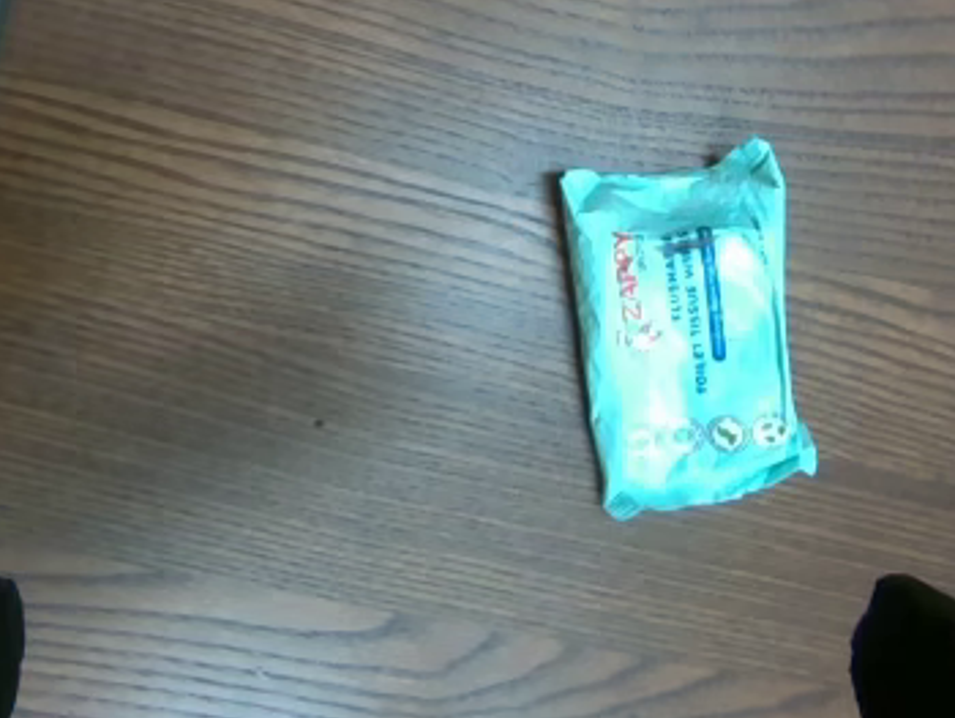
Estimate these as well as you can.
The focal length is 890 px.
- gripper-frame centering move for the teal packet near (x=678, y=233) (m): right by 0.09; down by 0.04
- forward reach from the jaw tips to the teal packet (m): 0.22
